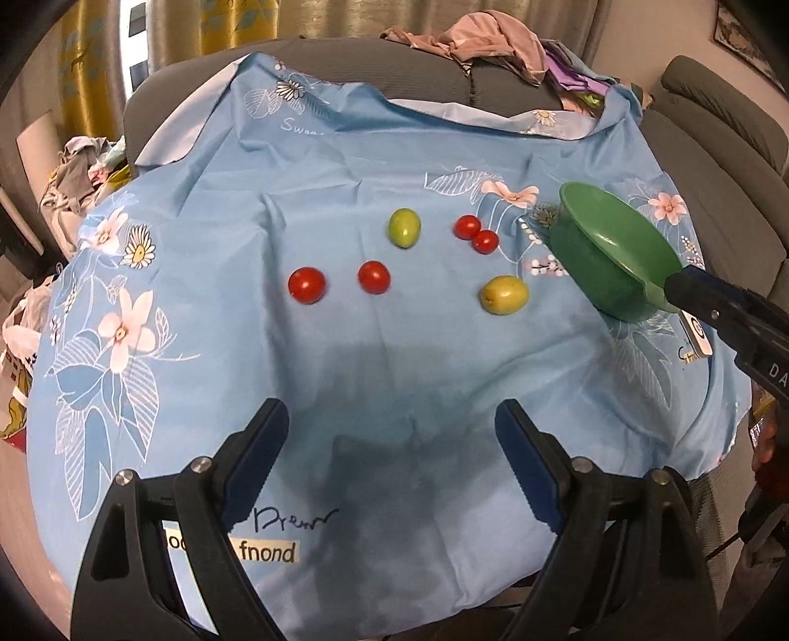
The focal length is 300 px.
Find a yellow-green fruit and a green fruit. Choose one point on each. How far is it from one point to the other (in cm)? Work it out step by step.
Yellow-green fruit: pixel (504, 295), depth ≈ 24.8 cm
Green fruit: pixel (405, 227), depth ≈ 28.9 cm
Gap in the image plane ≈ 11.0 cm
Depth gap = 28.9 − 24.8 = 4.1 cm
Straight-line distance = √(gap in the image plane² + depth gap²) = √(11.0² + 4.1²) = 11.7 cm
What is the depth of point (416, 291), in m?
0.273
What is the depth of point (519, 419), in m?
0.095
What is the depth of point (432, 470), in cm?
16.0
